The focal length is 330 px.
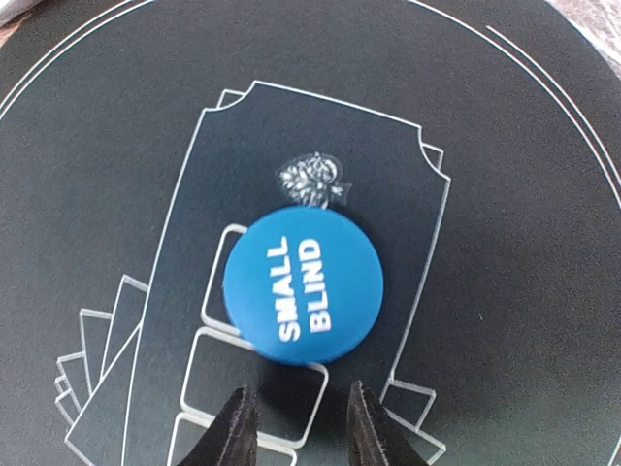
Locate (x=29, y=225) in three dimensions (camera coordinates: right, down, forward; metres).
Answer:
(-0.117, -0.003, 0.109)

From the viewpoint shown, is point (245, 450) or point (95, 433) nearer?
point (245, 450)

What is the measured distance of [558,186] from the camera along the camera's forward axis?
9.9 cm

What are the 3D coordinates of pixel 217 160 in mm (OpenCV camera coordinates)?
(-28, -24, 106)

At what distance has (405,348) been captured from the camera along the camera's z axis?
0.100 metres

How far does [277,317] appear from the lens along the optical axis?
9.8 centimetres

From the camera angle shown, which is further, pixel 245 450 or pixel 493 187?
pixel 493 187

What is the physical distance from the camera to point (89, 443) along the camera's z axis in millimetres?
105

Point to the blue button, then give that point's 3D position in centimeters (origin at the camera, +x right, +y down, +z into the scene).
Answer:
(303,283), at (0.0, 1.5, 9.8)

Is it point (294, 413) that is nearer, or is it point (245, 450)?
point (245, 450)

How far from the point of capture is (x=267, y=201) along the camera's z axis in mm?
104

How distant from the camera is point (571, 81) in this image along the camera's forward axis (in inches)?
3.95

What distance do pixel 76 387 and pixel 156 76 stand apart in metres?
0.130

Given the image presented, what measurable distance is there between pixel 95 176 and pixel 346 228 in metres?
0.094

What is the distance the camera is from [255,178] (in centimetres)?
10.5

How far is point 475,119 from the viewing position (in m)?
0.102

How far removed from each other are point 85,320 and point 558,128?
0.655 feet

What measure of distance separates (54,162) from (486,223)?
16.7 centimetres
